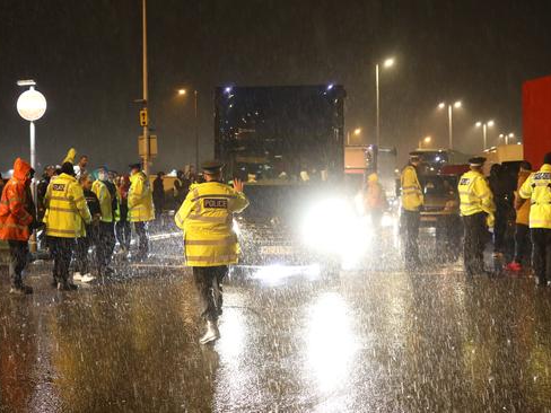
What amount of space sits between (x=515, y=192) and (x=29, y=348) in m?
9.02

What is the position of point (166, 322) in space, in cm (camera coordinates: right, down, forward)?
(-121, 128, 805)

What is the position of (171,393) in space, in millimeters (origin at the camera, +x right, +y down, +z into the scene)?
(-760, 1360, 5288)

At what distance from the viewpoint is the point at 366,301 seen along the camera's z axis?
9.33 m

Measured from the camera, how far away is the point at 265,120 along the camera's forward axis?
13.3 metres

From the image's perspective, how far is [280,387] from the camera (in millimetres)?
5484

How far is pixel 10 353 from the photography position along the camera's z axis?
6616mm

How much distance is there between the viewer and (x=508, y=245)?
13.9 m

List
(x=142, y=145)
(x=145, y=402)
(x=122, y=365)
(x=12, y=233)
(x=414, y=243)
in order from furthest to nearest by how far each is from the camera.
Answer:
(x=142, y=145)
(x=414, y=243)
(x=12, y=233)
(x=122, y=365)
(x=145, y=402)

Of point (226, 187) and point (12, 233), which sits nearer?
point (226, 187)

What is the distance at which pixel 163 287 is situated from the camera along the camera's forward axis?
10757mm

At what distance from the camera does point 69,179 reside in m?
10.3

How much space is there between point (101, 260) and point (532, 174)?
6.82m

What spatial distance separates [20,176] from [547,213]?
24.3 ft

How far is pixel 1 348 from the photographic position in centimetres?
684

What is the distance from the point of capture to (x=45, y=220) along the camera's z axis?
34.4 feet

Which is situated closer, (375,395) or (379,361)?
(375,395)

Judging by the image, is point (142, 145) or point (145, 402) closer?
point (145, 402)

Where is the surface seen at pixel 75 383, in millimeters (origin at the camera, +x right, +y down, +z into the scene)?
(-1551, 1368, 5592)

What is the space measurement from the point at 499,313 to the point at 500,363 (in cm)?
240

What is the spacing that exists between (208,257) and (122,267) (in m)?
6.76

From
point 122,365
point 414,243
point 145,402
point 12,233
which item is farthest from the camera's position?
point 414,243

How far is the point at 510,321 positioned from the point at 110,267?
23.5 feet
